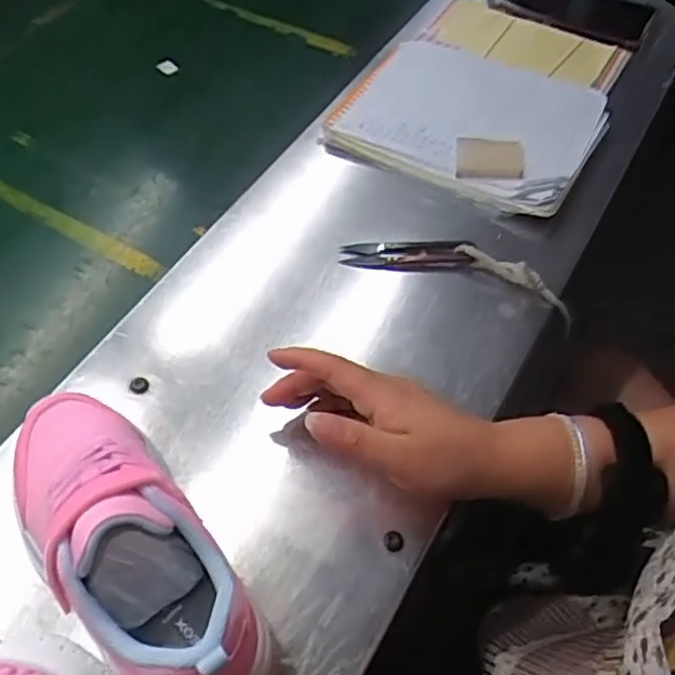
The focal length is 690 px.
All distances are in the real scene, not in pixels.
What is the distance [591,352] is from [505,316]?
0.210 m

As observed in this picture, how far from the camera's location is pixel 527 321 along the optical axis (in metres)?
0.505

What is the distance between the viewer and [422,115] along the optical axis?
0.598 metres

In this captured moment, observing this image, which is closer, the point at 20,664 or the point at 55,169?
the point at 20,664

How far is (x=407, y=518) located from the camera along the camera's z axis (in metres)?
0.415

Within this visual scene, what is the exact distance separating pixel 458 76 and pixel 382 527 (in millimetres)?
428

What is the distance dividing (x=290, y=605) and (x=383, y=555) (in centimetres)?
6.0

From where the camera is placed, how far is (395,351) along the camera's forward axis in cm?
48.4

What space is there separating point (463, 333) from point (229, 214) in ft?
0.694

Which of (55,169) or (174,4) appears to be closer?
(55,169)

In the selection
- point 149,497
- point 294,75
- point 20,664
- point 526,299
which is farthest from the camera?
point 294,75

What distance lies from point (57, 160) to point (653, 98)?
563mm

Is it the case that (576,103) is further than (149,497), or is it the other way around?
(576,103)

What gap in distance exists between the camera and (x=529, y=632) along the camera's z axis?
0.440 m

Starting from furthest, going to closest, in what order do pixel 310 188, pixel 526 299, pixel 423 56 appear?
1. pixel 423 56
2. pixel 310 188
3. pixel 526 299

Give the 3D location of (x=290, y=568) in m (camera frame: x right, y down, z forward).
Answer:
(-0.027, 0.134, 0.398)

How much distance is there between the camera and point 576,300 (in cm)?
63.7

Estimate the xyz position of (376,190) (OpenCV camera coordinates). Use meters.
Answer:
(0.033, -0.122, 0.572)

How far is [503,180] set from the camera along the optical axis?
1.810ft

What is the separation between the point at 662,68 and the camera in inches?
26.22

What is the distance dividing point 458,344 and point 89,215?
33.3 cm

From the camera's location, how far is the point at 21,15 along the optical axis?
37.91 inches

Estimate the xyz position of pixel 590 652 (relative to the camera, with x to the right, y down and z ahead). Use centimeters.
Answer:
(14.3, 17.9, 39.0)
